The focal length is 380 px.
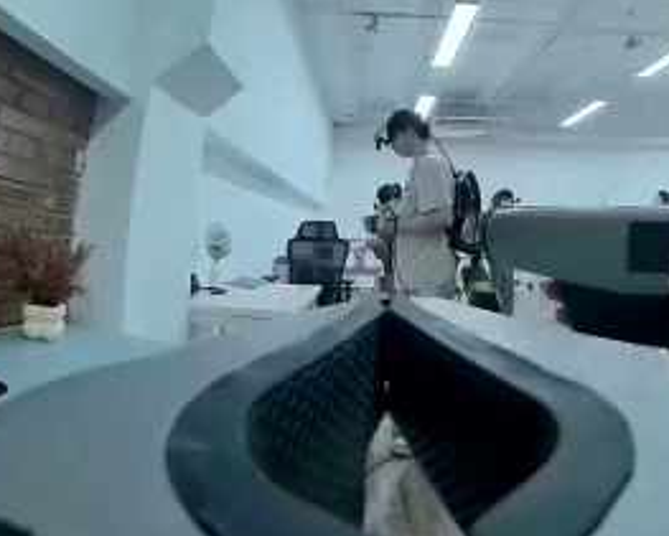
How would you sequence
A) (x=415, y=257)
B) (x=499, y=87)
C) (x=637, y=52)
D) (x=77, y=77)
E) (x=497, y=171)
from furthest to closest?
1. (x=497, y=171)
2. (x=499, y=87)
3. (x=637, y=52)
4. (x=415, y=257)
5. (x=77, y=77)

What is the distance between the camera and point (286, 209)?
418.3cm

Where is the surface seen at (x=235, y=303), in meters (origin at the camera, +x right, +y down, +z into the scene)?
(-0.411, 0.158, 1.684)

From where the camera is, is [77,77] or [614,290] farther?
[77,77]

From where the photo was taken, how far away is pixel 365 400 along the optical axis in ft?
0.37

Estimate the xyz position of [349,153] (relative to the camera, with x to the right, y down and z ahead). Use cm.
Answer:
(18.4, -144.5, 481.4)

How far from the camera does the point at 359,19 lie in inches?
117.35

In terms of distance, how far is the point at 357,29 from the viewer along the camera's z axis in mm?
3148

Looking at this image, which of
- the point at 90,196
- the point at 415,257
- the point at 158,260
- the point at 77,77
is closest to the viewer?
the point at 77,77

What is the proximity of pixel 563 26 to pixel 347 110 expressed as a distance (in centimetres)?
288.8

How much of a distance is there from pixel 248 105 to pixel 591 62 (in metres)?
3.71

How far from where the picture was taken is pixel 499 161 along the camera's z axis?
443.7 cm

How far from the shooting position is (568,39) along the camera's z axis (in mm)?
2885

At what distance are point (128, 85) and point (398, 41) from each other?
3.14 metres

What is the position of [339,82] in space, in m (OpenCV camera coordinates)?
(0.030, -2.239, 4.332)

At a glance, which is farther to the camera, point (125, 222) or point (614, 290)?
point (125, 222)

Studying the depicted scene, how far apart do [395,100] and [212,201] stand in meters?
3.27

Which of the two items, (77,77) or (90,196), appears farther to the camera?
(90,196)

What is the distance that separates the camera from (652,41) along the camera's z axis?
2670 millimetres

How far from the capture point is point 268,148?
258.1 cm

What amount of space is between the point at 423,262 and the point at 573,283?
1866mm

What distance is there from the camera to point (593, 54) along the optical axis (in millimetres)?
3043

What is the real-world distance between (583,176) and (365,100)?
122.05 inches
